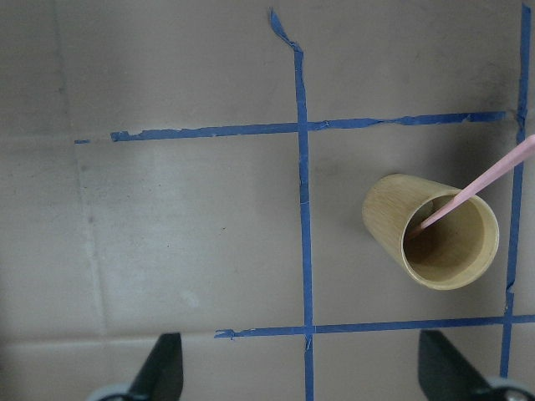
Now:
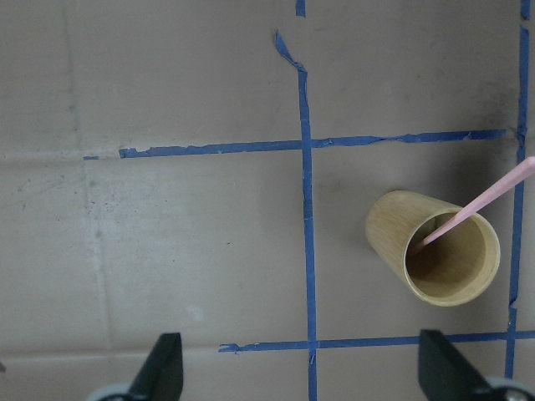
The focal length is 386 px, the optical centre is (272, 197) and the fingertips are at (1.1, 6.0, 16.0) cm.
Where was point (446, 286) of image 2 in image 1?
[444, 269]
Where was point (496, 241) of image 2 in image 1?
[494, 224]
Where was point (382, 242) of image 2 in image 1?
[379, 226]
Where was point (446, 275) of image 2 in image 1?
[444, 258]
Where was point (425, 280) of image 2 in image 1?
[423, 264]
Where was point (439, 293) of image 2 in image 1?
[437, 277]
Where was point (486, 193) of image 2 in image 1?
[485, 174]
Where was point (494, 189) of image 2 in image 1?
[494, 169]
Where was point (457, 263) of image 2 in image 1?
[455, 246]
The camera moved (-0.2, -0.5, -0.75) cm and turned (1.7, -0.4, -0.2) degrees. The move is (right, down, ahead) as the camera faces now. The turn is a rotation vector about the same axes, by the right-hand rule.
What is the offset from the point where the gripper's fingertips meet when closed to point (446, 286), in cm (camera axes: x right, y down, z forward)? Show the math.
Match in image 1: (444, 269)
Lens distortion: small
Without the rotation = (444, 269) rotated by (-1.7, 0.4, 0.2) degrees = (448, 282)
Shift in y = 282 - 286 = -4 px, too small to triangulate
Depth by eye ≈ 34.7 cm
Right of the camera = (x - centre x) × depth / focal length = (446 - 272) × 34.7 / 386 = 15.6 cm
Down from the camera = (y - centre y) × depth / focal length = (286 - 197) × 34.7 / 386 = 8.0 cm
Offset = (right, down, depth) - fingertips = (15.6, 8.0, 34.7) - (1.1, 6.0, 16.0) = (14.5, 2.0, 18.7) cm
Is that point where the fingertips would close? no
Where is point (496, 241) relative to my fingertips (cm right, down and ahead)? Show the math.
Match in image 1: (494, 224)
Lens distortion: small
Without the rotation = (494, 224) rotated by (-1.7, 0.4, 0.2) degrees = (498, 236)
Shift in y = 236 - 241 = -5 px, too small to triangulate
Depth by eye ≈ 31.4 cm
Right of the camera = (x - centre x) × depth / focal length = (496 - 272) × 31.4 / 386 = 18.2 cm
Down from the camera = (y - centre y) × depth / focal length = (241 - 197) × 31.4 / 386 = 3.6 cm
Offset = (right, down, depth) - fingertips = (18.2, 3.6, 31.4) - (1.1, 6.0, 16.0) = (17.1, -2.4, 15.4) cm
Is that point where the fingertips would close? no
